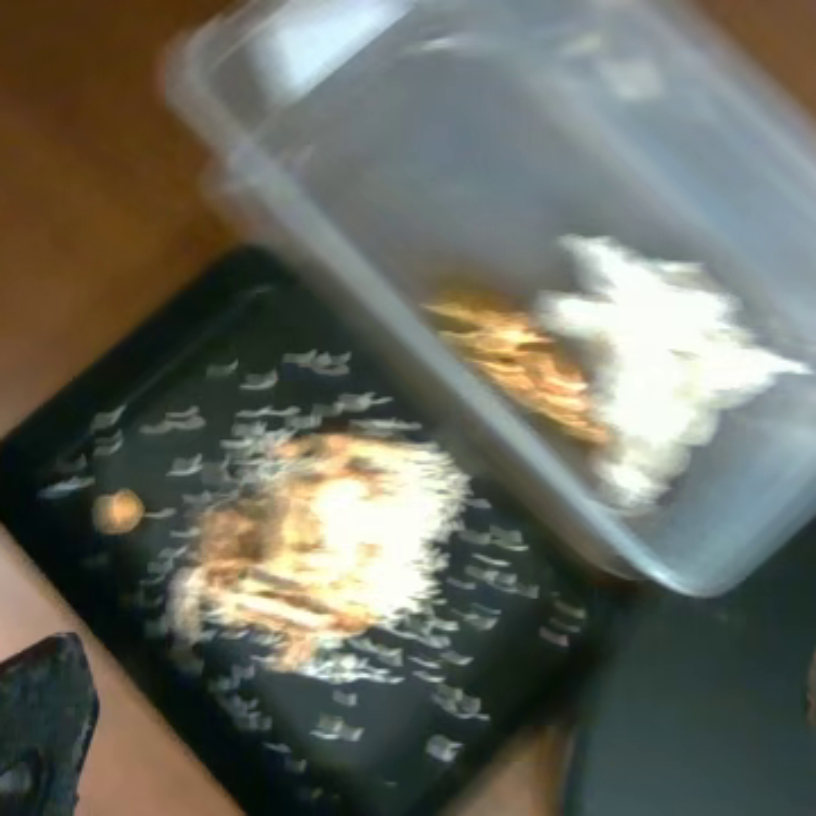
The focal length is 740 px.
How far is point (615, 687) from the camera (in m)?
0.38
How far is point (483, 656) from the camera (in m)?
0.38
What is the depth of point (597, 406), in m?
0.36
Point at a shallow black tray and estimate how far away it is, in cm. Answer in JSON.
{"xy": [245, 318], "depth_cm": 39.5}
